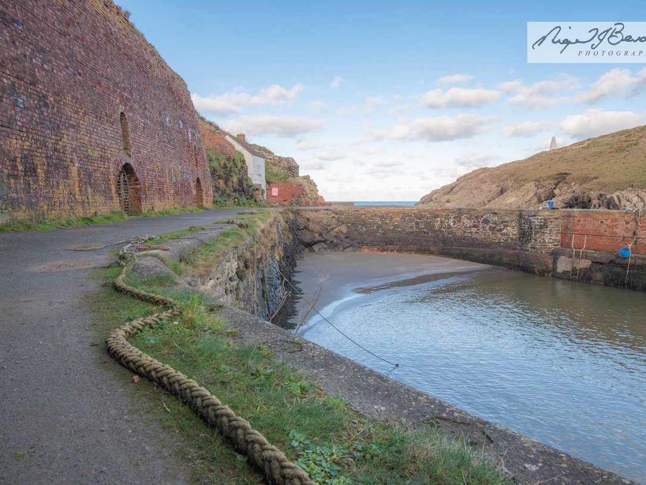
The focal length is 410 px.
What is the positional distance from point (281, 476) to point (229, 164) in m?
30.4

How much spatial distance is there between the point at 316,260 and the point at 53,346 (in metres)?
17.1

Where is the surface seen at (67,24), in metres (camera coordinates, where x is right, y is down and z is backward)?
(-7.23, -6.16, -11.51)

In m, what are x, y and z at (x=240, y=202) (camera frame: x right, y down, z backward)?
(-6.06, -2.93, -29.80)

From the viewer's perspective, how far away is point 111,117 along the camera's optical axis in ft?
45.4

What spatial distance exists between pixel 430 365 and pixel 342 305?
450 cm

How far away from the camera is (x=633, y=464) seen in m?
4.85

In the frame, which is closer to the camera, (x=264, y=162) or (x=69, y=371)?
(x=69, y=371)

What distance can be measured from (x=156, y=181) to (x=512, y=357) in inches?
607

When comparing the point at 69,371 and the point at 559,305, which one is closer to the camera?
the point at 69,371

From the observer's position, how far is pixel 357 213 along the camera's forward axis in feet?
80.1

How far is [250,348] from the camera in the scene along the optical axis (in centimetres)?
290

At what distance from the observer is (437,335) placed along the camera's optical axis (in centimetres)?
935

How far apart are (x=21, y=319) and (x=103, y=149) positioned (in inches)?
449

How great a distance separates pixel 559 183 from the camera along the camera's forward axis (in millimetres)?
30121

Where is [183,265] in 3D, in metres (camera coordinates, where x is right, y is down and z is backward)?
(-1.95, 0.32, -5.67)

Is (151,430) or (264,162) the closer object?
(151,430)

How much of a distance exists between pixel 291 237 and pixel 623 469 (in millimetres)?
16407

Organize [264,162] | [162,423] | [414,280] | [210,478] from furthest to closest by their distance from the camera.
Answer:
1. [264,162]
2. [414,280]
3. [162,423]
4. [210,478]

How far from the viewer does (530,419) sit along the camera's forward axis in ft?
18.9

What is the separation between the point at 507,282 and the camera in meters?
16.5

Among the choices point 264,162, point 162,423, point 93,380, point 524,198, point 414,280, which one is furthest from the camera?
point 264,162

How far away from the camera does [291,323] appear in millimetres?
9963
